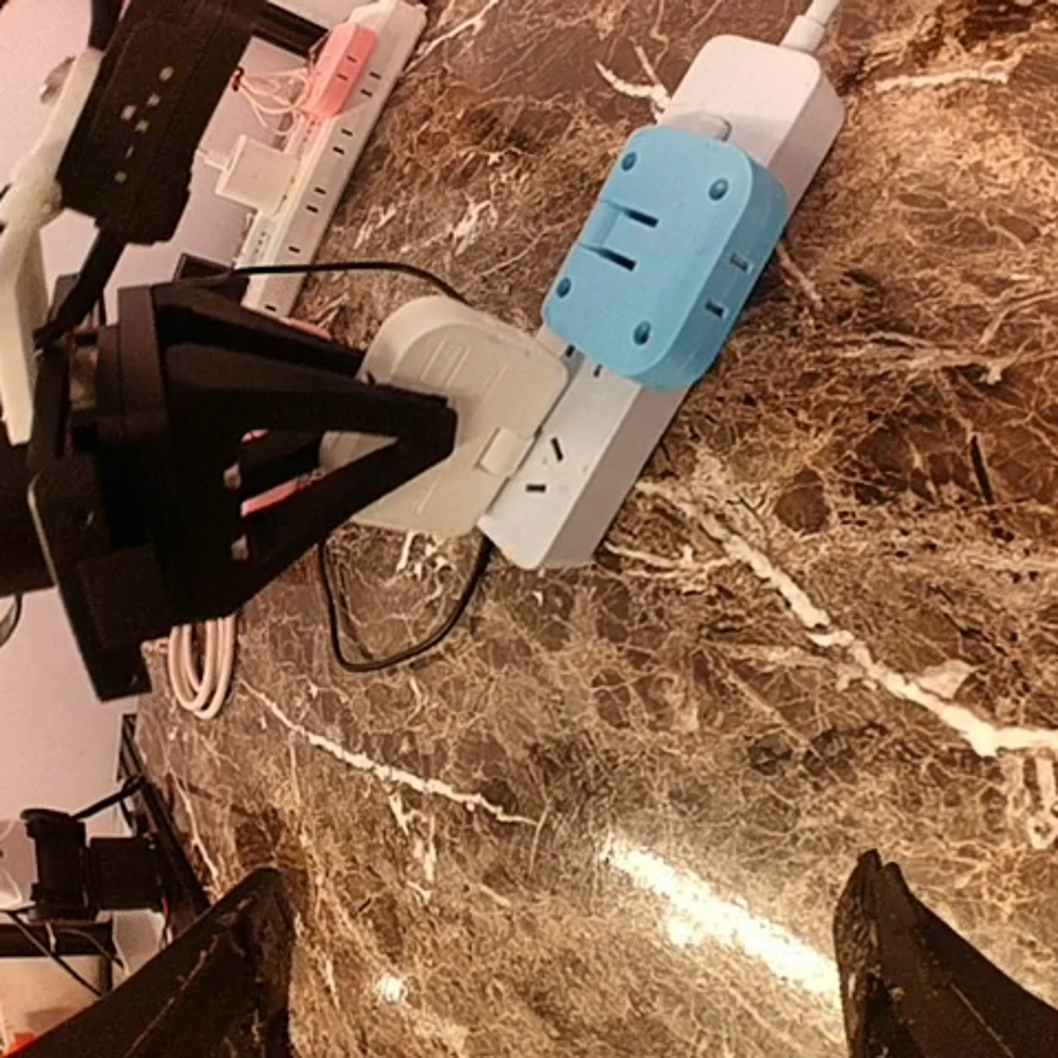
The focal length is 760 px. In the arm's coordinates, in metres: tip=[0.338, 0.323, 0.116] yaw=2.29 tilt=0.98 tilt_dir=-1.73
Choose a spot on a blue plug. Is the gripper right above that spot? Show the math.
Blue plug: at (682, 232)
Where the gripper would land: (862, 815)
Gap right in the picture ≈ -0.009 m
Gap up in the picture ≈ 0.137 m
Picture right, in the arm's axes = (cos(yaw), sin(yaw)) = (cos(2.29), sin(2.29)) = (-0.659, 0.752)
Picture up, in the arm's axes = (-sin(yaw), cos(yaw)) = (-0.752, -0.659)
Move = gap right · picture right + gap up · picture up = -0.009 · (-0.659, 0.752) + 0.137 · (-0.752, -0.659) = (-0.097, -0.097) m
New position = tip + move = (0.338, 0.323) + (-0.097, -0.097) = (0.241, 0.226) m
Length of the move = √((-0.097)² + (-0.097)²) = 0.137 m
Lined up (within 0.02 m)? 0.137 ≥ 0.02, so no
